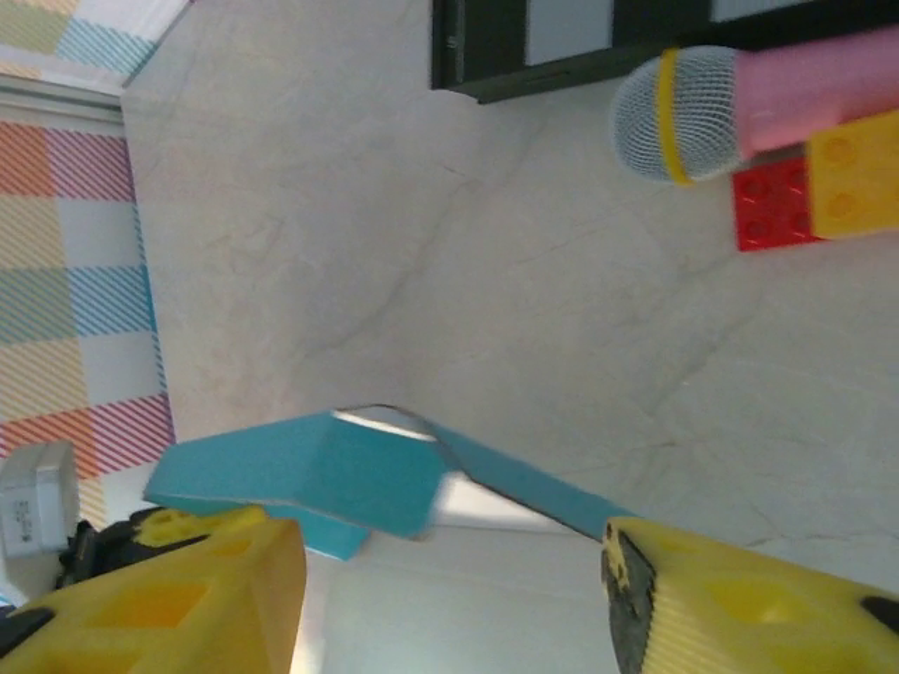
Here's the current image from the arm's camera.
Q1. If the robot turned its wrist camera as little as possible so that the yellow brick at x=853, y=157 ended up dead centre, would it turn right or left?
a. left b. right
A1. b.

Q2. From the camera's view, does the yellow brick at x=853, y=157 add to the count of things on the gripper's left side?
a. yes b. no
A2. b.

